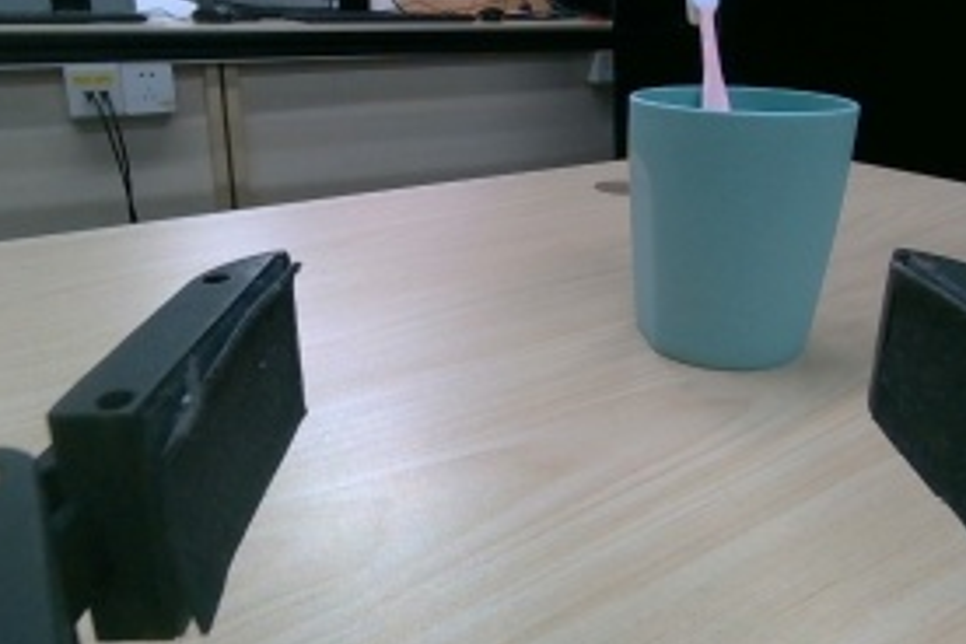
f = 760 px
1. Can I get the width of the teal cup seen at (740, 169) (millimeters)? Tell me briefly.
Width-wise, the teal cup seen at (740, 169) comes in at 76 mm.
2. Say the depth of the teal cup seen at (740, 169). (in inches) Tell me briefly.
In this image, the depth of the teal cup seen at (740, 169) is roughly 10.4 in.
